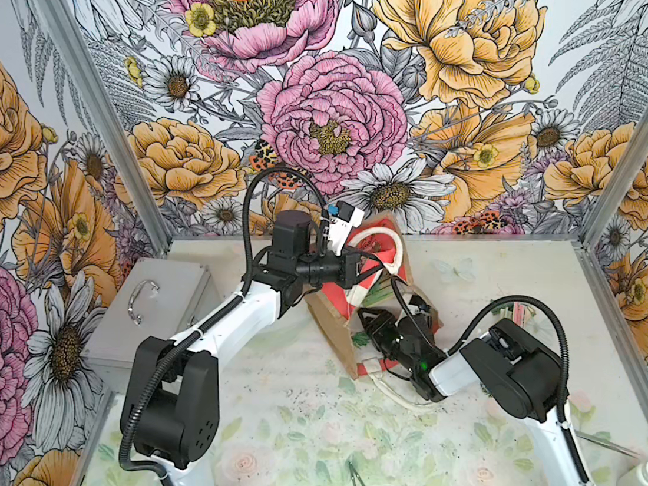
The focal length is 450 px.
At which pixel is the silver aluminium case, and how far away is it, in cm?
(179, 294), 91.4 cm
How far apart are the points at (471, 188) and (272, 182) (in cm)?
50.9
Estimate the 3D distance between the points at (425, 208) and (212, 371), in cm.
82.9
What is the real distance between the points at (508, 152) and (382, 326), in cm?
52.5
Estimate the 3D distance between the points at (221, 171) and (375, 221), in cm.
41.5
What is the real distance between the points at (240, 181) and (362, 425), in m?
0.664
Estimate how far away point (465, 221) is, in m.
1.242
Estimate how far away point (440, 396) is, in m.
0.816
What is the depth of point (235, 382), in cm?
96.2
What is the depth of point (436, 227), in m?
1.263
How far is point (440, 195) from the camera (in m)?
1.171
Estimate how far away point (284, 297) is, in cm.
67.7
